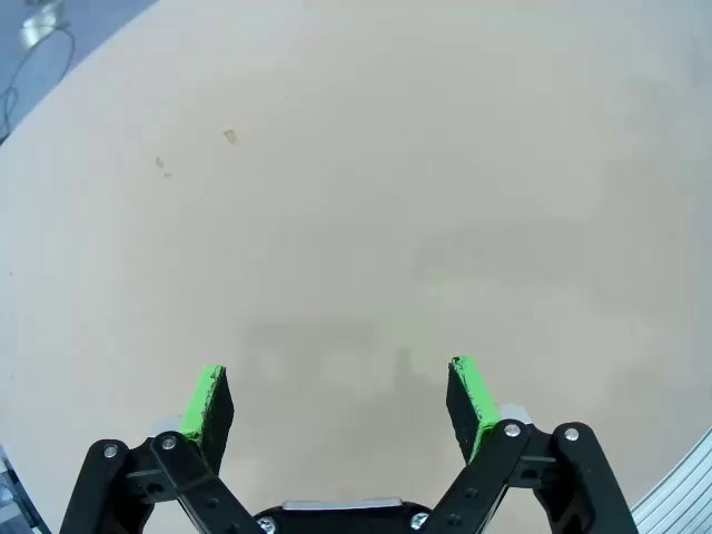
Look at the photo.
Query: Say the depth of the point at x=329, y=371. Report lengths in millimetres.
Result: 253
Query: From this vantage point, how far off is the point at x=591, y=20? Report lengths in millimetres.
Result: 267
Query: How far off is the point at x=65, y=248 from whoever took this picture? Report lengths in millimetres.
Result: 277
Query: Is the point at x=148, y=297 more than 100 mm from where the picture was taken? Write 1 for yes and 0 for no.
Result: 1
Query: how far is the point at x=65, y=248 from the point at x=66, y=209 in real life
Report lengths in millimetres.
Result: 36
